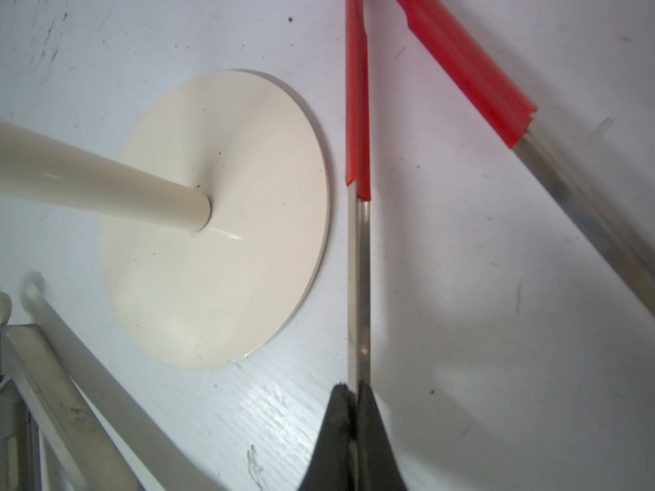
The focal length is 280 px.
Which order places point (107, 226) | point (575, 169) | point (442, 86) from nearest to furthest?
point (575, 169) → point (442, 86) → point (107, 226)

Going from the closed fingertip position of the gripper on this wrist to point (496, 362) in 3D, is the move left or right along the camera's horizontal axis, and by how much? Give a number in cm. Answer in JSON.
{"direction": "right", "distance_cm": 5.1}

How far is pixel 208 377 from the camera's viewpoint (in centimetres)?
13.7

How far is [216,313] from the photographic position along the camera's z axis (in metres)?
0.134

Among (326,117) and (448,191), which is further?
(326,117)

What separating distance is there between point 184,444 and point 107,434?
0.143ft

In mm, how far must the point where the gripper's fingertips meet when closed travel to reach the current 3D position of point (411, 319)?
35

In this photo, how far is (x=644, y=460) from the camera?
0.076 metres

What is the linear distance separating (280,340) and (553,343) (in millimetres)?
105

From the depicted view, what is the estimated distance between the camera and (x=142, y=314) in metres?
0.150

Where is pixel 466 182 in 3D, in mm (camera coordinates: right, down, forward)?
(54, -23, 102)

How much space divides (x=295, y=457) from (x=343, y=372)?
0.040 m

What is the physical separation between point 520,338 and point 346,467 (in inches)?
2.75

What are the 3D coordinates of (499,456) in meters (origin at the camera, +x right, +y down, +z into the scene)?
(0.059, 0.068, 0.090)

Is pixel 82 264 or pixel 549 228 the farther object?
pixel 82 264

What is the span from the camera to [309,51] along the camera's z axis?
0.135 meters

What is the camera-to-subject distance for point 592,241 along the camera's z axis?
0.085m

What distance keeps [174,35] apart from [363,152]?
15.0 cm

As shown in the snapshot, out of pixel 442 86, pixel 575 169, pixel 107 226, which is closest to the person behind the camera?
pixel 575 169

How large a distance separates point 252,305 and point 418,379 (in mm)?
76

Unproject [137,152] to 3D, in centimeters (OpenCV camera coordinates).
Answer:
(-10.6, -4.9, 16.6)

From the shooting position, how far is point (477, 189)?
0.101 metres

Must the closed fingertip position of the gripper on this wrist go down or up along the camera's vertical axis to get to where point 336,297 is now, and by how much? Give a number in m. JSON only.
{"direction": "up", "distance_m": 0.030}

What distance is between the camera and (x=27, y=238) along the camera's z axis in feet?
0.658

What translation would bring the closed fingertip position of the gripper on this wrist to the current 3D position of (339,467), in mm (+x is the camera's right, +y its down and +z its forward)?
(-6, -2, -31)

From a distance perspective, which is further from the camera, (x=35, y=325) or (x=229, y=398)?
(x=35, y=325)

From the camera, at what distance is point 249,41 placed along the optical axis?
14.9 cm
